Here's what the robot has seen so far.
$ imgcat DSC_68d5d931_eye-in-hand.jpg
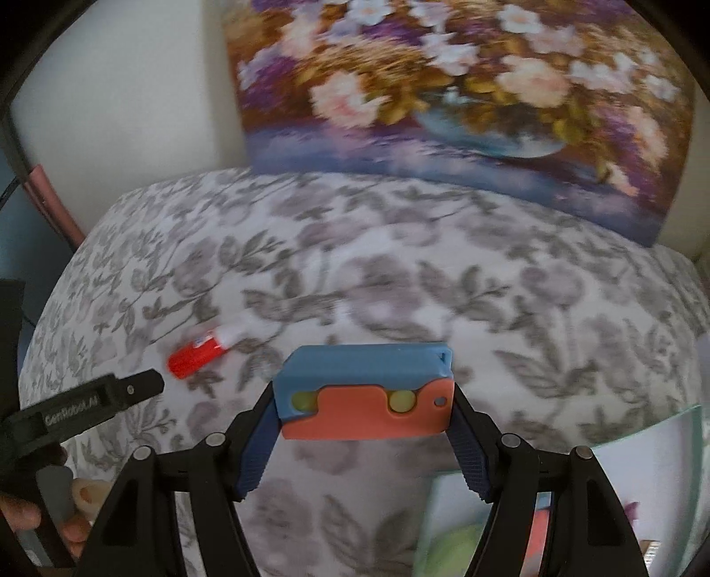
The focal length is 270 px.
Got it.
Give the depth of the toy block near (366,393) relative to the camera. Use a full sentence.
The camera's distance to the toy block near (366,393) comes out to 94 millimeters.
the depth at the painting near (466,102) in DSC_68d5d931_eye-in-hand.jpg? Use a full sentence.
The picture puts the painting near (466,102) in DSC_68d5d931_eye-in-hand.jpg at a depth of 197 millimeters.
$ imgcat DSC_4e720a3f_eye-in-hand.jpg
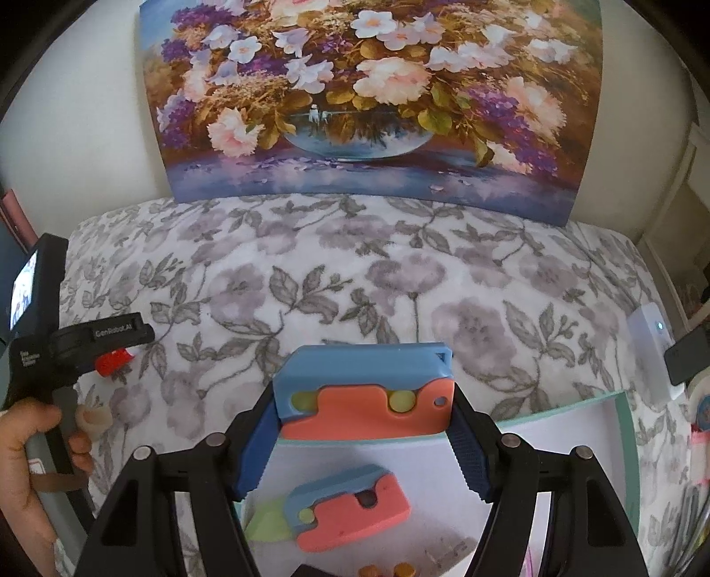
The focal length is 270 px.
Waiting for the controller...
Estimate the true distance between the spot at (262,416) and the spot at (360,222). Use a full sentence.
Between the spot at (262,416) and the spot at (360,222), the distance is 237 millimeters.
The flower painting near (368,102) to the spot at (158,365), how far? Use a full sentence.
The distance of the flower painting near (368,102) from the spot at (158,365) is about 333 millimeters.
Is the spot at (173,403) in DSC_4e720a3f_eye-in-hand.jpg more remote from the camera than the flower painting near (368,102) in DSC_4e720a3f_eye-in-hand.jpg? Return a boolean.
false
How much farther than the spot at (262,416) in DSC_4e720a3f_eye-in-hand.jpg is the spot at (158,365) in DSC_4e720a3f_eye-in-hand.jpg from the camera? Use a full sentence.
The spot at (158,365) in DSC_4e720a3f_eye-in-hand.jpg is farther from the camera than the spot at (262,416) in DSC_4e720a3f_eye-in-hand.jpg by 112 millimeters.
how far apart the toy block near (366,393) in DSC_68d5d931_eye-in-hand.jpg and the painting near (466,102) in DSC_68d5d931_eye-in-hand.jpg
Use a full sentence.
The vector from the toy block near (366,393) in DSC_68d5d931_eye-in-hand.jpg to the painting near (466,102) in DSC_68d5d931_eye-in-hand.jpg has a length of 280 millimeters.
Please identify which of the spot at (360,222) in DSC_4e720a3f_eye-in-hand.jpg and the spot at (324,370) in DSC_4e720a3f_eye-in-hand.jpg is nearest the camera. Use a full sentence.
Looking at the spot at (360,222) in DSC_4e720a3f_eye-in-hand.jpg and the spot at (324,370) in DSC_4e720a3f_eye-in-hand.jpg, the camera sits closer to the spot at (324,370) in DSC_4e720a3f_eye-in-hand.jpg.
